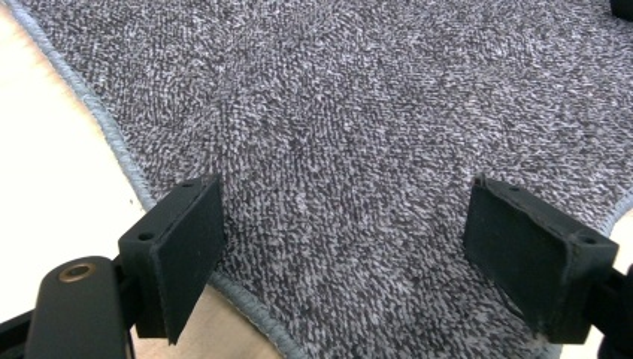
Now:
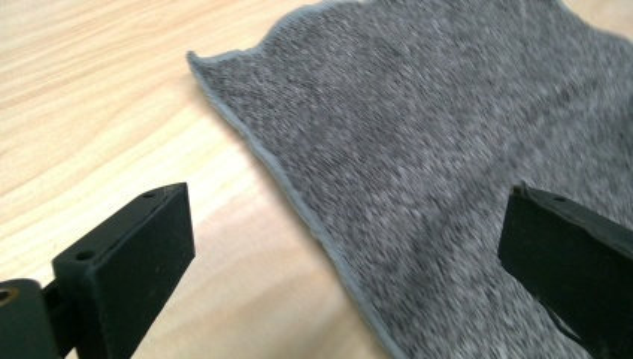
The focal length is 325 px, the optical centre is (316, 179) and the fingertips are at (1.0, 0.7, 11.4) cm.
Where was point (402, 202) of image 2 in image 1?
[196, 55]
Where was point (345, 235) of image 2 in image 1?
[121, 97]
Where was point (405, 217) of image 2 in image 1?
[198, 71]
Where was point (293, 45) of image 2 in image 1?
out of view
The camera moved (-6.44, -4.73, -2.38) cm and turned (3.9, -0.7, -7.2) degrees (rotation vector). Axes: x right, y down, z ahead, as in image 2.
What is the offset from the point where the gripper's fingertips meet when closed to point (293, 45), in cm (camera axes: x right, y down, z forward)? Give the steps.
Same point in image 1: out of view, so can't triangulate
Depth by eye ≈ 20.3 cm
Right of the camera = (x − centre x) × depth ÷ focal length = (293 − 316) × 20.3 ÷ 325 = -1.4 cm
Down from the camera = (y − centre y) × depth ÷ focal length = (45 − 179) × 20.3 ÷ 325 = -8.4 cm
Offset = (right, down, depth) − fingertips = (-1.4, -8.4, 20.3) − (1.0, 0.7, 11.4) = (-2.4, -9.1, 8.9) cm
Would closing now pinch that exact spot? no
